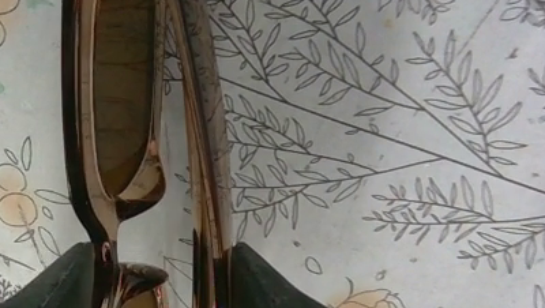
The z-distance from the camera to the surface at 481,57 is 15.0 centimeters.
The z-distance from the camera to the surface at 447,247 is 16.7 centimeters.
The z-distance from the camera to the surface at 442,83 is 15.3 centimeters.
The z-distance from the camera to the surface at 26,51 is 14.7 centimeters.
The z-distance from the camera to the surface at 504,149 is 15.8 centimeters.
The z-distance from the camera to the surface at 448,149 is 15.8 centimeters.
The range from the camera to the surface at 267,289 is 10.8 centimeters.
